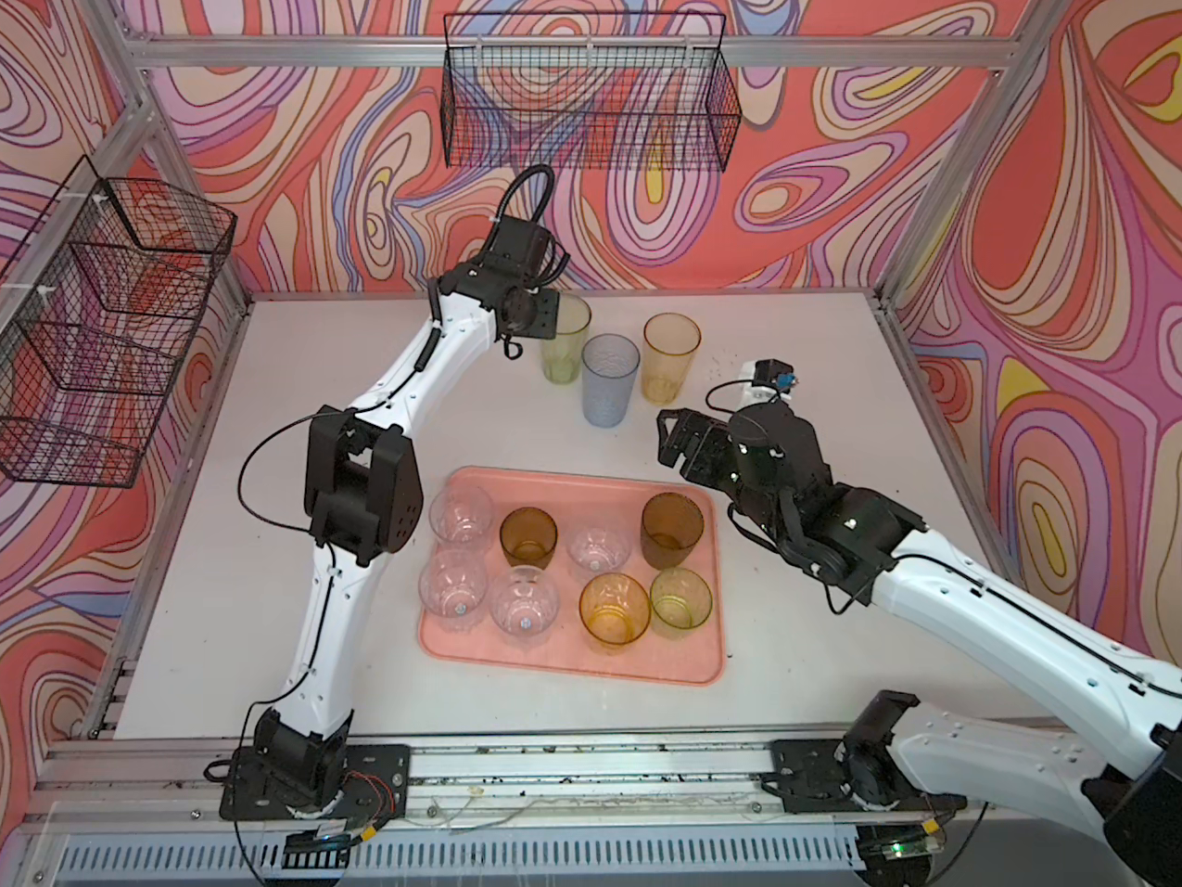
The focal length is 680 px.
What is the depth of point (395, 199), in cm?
111.8
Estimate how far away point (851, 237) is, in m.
1.189
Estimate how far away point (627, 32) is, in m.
0.926
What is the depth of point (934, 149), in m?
1.056
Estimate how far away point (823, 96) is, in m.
0.999
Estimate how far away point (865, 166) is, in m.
1.082
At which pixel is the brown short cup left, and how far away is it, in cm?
(528, 532), 87.2 cm
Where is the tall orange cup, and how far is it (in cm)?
(670, 340), 98.9 cm
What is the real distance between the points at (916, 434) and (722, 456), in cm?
54.7
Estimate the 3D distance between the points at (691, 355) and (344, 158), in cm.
61.2
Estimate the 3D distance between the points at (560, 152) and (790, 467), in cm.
68.4
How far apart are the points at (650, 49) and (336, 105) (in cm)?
45.4
